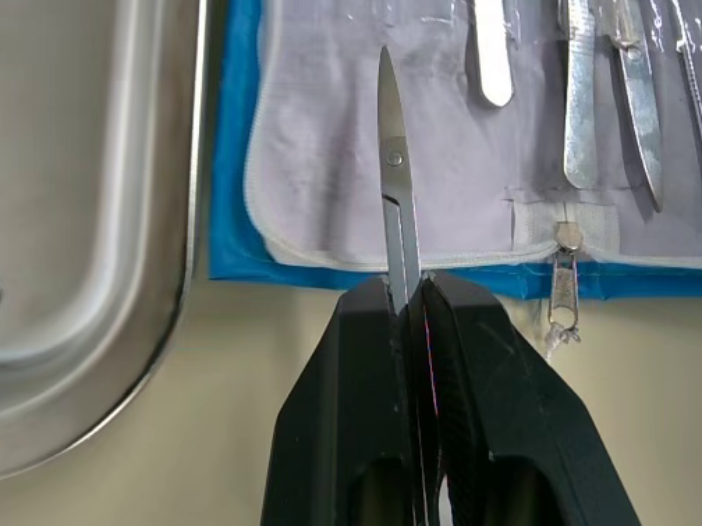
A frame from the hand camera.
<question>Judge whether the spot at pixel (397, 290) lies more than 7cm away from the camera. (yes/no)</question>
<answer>Yes</answer>
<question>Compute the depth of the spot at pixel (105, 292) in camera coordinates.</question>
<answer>Approx. 13.4cm</answer>
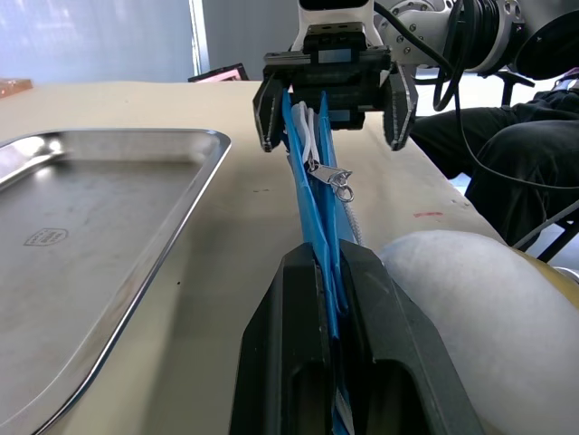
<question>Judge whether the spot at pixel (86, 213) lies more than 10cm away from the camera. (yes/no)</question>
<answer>Yes</answer>
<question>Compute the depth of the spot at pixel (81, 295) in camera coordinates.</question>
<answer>Approx. 18.5cm</answer>
